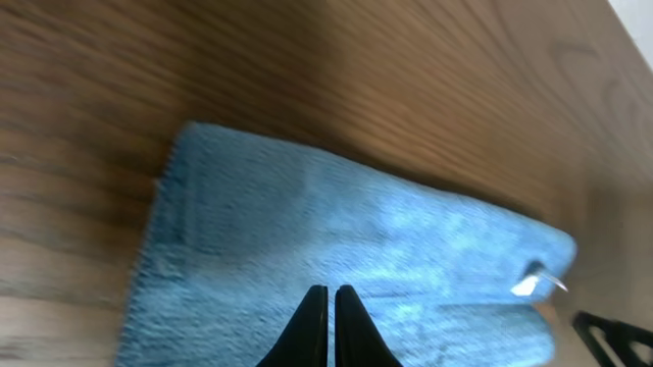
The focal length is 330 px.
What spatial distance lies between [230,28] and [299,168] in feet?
0.212

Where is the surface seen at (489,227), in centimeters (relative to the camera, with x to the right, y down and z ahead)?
(10.1, 2.7, 20.6)

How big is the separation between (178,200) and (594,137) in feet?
1.396

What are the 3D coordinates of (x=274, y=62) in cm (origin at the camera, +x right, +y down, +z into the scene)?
(-2.4, -5.4, 14.7)

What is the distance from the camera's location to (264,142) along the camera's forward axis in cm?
13.7

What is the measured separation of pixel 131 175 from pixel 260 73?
66 mm

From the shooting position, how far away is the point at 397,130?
0.630 ft

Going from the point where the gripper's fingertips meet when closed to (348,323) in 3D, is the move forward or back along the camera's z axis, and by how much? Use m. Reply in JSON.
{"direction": "back", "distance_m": 0.026}

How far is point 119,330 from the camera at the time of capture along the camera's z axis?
0.392 ft

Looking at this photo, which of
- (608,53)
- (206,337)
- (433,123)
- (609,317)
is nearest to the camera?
(206,337)

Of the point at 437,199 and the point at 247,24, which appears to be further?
the point at 437,199

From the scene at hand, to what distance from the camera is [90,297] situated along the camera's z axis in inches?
4.49

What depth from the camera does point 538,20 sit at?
0.907ft

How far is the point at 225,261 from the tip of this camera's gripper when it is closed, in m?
0.054

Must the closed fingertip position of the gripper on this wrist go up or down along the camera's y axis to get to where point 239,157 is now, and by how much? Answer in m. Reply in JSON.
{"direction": "up", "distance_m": 0.044}

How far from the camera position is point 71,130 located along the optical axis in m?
0.109

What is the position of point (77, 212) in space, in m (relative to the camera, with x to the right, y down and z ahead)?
(-0.085, 0.010, 0.111)

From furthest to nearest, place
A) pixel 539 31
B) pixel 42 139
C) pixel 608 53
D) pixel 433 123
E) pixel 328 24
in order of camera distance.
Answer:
1. pixel 608 53
2. pixel 539 31
3. pixel 433 123
4. pixel 328 24
5. pixel 42 139

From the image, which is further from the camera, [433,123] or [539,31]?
[539,31]

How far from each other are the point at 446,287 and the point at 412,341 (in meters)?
0.038

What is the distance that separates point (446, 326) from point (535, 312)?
0.102 m

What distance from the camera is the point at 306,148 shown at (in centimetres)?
14.7

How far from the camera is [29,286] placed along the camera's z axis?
105mm

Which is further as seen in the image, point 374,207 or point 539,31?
point 539,31

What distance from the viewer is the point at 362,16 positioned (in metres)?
0.173

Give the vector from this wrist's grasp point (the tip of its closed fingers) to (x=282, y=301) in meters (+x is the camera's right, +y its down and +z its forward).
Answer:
(-0.019, 0.018, 0.050)

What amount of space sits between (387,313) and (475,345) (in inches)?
3.12
